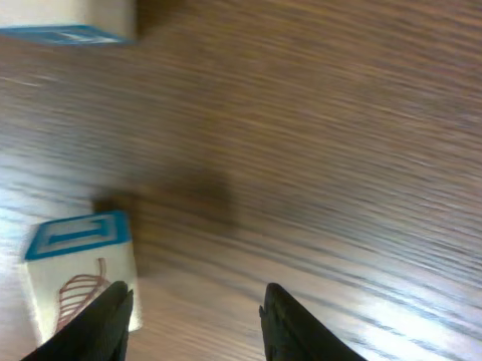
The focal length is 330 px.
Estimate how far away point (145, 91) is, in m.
0.109
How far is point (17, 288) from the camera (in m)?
0.141
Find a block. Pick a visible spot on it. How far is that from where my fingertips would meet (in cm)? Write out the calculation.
Where the fingertips would meet: pixel (194, 299), depth ≈ 9.5 cm
Block: pixel (78, 259), depth ≈ 9.7 cm
Ahead = object depth - fingertip depth = 9.7 - 9.5 = 0.2 cm
Right of the fingertips ≈ -3.4 cm
Down from the fingertips ≈ -1.1 cm
Total distance = sqrt(ahead^2 + right^2 + down^2) = sqrt(0.2^2 + (-3.4)^2 + (-1.1)^2) = 3.6 cm
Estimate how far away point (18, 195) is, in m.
0.128
